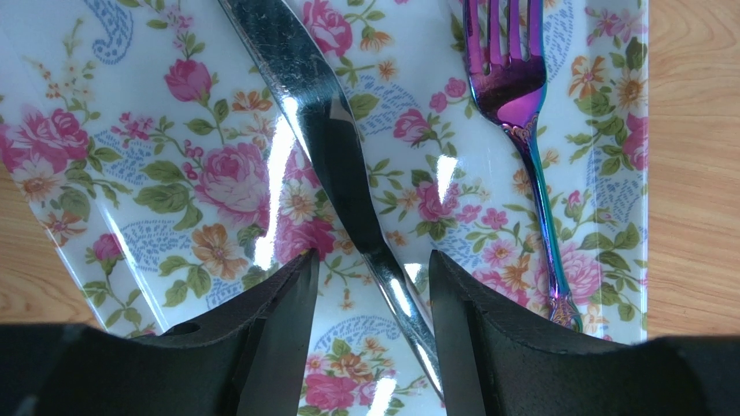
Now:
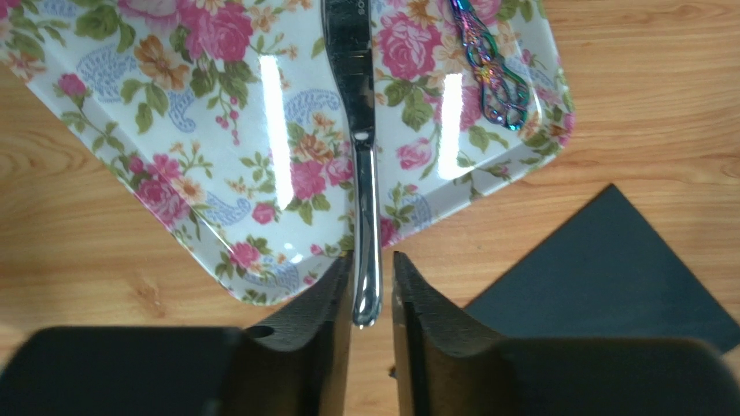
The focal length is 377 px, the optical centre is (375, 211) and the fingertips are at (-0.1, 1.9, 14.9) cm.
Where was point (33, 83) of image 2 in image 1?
[65, 247]
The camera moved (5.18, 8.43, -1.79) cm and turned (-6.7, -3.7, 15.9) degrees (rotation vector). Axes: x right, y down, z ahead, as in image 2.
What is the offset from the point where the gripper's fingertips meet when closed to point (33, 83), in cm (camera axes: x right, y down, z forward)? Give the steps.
Match in image 1: (65, 247)
Lens distortion: small
Without the rotation = (65, 247) rotated by (6.7, 3.7, -15.9) degrees = (122, 278)
Shift in y = 278 - 83 = 195 px
Pixels from centre = 278 - 211 = 67 px
Depth = (focal length × move down - pixels from centre × move ahead) / shift = (377 × 8.43 - 67 × (-1.79)) / 195 = (3178.11 - (-119.93)) / 195 = 3298.04 / 195 = 16.9 cm
Right of the camera ≈ -15.5 cm
Down from the camera ≈ -5.8 cm
Offset = (right, down, depth) - fingertips = (-15.5, -5.8, 16.9) - (-0.1, 1.9, 14.9) = (-15.4, -7.7, 2.0) cm
Is that point where the fingertips would close? no
